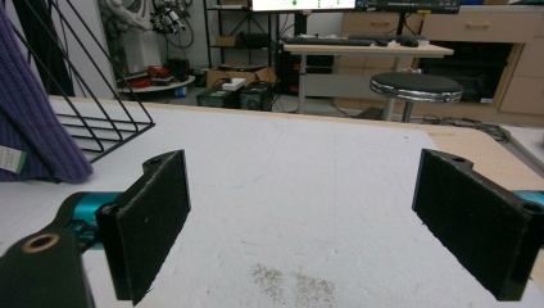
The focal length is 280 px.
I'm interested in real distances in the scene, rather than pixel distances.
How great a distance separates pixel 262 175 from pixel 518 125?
2.721m

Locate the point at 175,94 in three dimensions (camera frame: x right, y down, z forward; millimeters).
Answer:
(-1009, -611, 2891)

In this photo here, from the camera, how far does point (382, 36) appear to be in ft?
5.469

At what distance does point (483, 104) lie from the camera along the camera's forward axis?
7.392 ft

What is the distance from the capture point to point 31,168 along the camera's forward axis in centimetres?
26.2

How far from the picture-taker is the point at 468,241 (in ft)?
0.250

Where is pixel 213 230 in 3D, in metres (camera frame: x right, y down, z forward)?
(-0.045, 0.059, 0.212)

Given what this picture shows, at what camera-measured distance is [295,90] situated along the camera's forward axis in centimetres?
289.5

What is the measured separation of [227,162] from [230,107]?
1.443 m

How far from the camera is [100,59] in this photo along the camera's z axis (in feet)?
7.007

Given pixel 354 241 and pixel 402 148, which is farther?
pixel 402 148

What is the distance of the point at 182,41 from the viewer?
3236mm

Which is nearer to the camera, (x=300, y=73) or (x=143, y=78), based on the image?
(x=300, y=73)

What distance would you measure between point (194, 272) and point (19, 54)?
21.8 centimetres

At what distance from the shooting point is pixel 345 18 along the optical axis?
2.265 meters

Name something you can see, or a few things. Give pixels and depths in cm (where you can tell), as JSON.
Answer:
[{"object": "rack", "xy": [102, 121]}, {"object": "beanie", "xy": [35, 121], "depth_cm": 23.5}]

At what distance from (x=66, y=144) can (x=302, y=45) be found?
4.310 feet

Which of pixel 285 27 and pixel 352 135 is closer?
pixel 352 135
